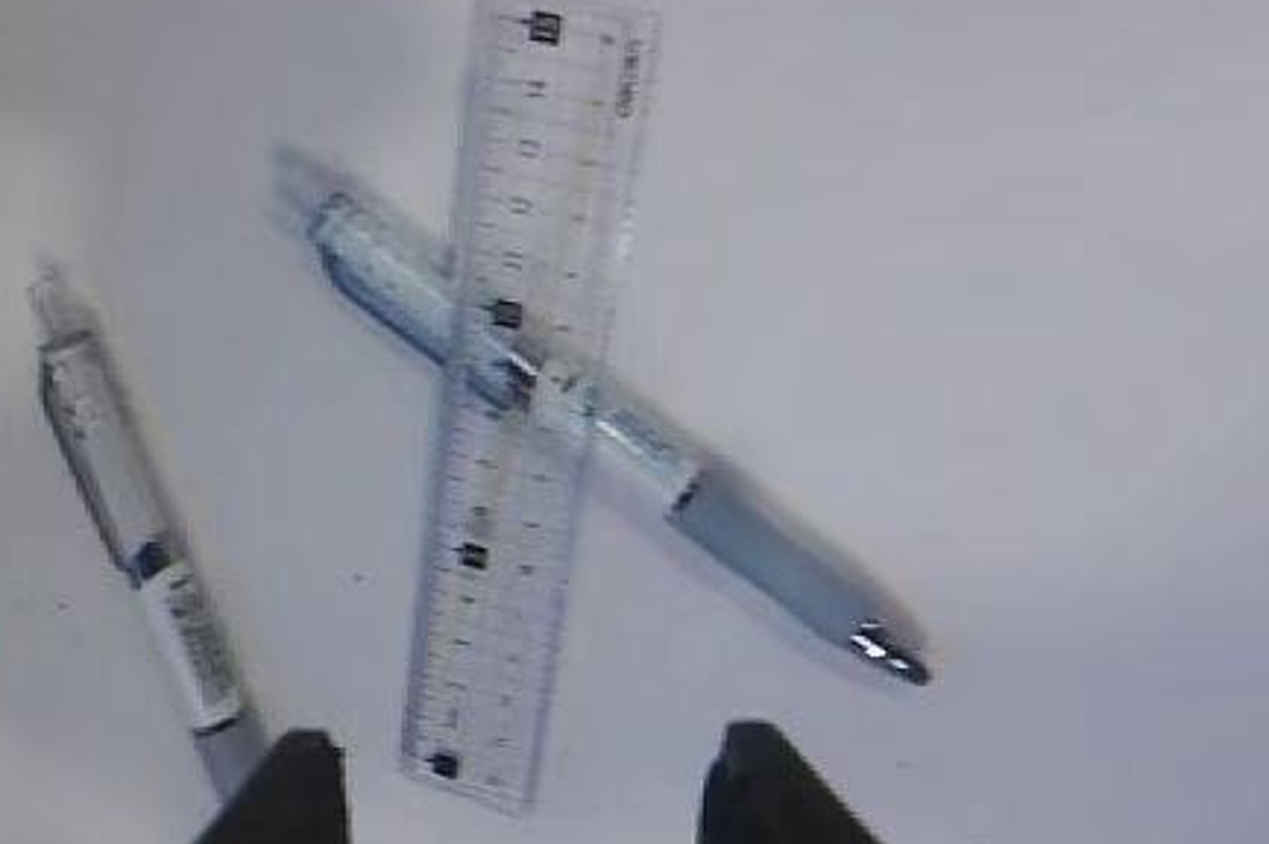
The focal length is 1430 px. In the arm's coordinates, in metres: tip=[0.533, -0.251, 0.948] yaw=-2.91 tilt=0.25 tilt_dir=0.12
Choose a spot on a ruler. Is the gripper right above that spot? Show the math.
Ruler: pixel (564, 65)
Where the gripper would land: (705, 289)
Gap right in the image ≈ -0.027 m
Gap up in the image ≈ 0.038 m
Image right, in the arm's axes = (cos(yaw), sin(yaw)) = (cos(-2.91), sin(-2.91)) = (-0.973, -0.230)
Image up, in the arm's axes = (-sin(yaw), cos(yaw)) = (0.230, -0.973)
Move = gap right × image right + gap up × image up = -0.027 × (-0.973, -0.230) + 0.038 × (0.230, -0.973) = (0.035, -0.031) m
Target = tip + move = (0.533, -0.251) + (0.035, -0.031) = (0.568, -0.282) m
Length of the move = √(0.035² + (-0.031)²) = 0.047 m
Lined up (within 0.02 m)? 0.047 ≥ 0.02, so no
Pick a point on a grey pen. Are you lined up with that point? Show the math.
Grey pen: pixel (89, 411)
Where the gripper would land: (705, 289)
Gap right in the image ≈ -0.119 m
Gap up in the image ≈ -0.030 m
Image right, in the arm's axes = (cos(yaw), sin(yaw)) = (cos(-2.91), sin(-2.91)) = (-0.973, -0.230)
Image up, in the arm's axes = (-sin(yaw), cos(yaw)) = (0.230, -0.973)
Move = gap right × image right + gap up × image up = -0.119 × (-0.973, -0.230) + (-0.030) × (0.230, -0.973) = (0.109, 0.057) m
Target = tip + move = (0.533, -0.251) + (0.109, 0.057) = (0.642, -0.194) m
Length of the move = √(0.109² + 0.057²) = 0.123 m
Lined up (within 0.02 m)? 0.123 ≥ 0.02, so no
